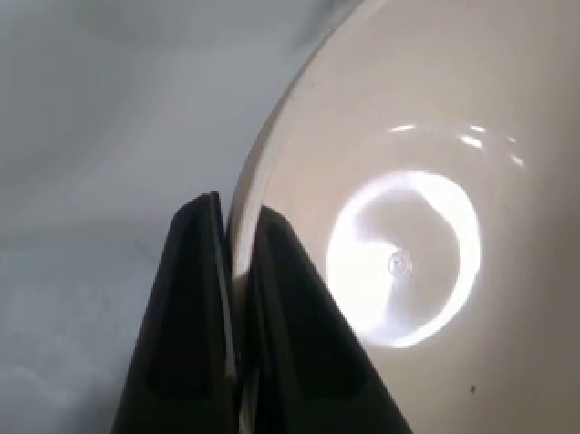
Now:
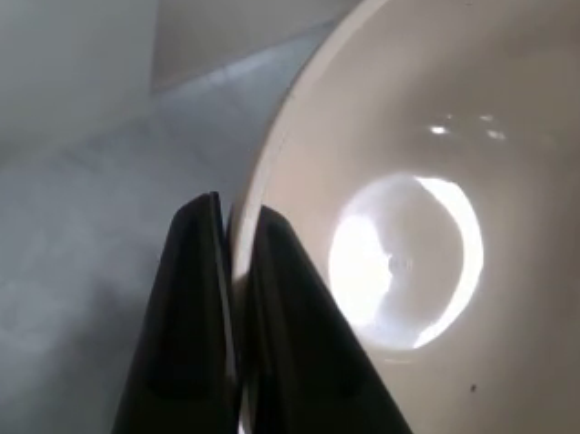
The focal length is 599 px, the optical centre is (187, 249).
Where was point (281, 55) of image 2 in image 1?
hidden
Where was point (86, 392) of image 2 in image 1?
out of view
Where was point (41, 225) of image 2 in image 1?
[96, 294]
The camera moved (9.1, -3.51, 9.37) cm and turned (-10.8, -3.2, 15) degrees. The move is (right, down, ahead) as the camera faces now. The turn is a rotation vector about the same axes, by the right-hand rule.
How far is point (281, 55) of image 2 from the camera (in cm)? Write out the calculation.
In image 1: hidden, so can't triangulate
Depth by eye ~ 72.0 cm
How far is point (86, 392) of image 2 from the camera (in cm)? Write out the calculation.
In image 1: out of view, so can't triangulate
Depth by eye ~ 66.9 cm
